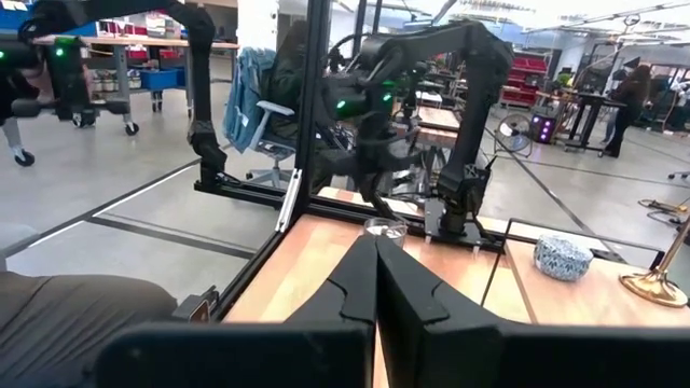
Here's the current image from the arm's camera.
farther one between point <447, 137> and point <318, 255> ... Point <447, 137>.
estimated depth of point <613, 138> ... 5.32 m.
closer to camera (point <253, 138> vs point <329, 93>) ... Point <329, 93>.
